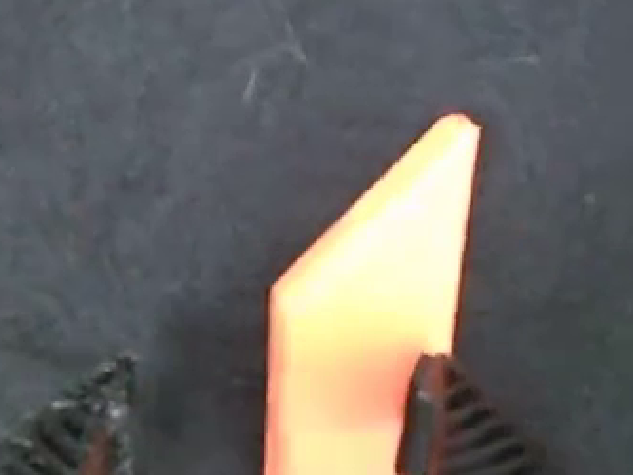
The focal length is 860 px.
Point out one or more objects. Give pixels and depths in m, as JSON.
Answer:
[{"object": "orange parallelogram", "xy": [358, 341], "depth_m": 0.134}]

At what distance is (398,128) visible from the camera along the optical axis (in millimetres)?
135

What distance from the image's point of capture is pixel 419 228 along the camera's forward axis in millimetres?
135

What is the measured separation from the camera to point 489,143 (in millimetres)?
138

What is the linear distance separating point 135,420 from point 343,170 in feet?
0.166

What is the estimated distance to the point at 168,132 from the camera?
0.425ft

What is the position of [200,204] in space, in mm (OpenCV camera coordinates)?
(-18, -5, 133)

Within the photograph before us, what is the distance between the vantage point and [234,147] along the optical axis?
13.2 cm

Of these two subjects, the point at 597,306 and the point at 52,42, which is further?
the point at 597,306

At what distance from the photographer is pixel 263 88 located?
0.130 m

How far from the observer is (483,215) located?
0.140m

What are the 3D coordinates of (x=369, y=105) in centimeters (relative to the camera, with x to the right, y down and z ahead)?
(0.8, -2.0, 13.4)

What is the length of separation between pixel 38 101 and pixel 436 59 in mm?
60

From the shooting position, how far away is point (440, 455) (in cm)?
10.8

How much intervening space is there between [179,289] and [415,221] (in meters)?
0.038

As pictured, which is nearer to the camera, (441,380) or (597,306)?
(441,380)
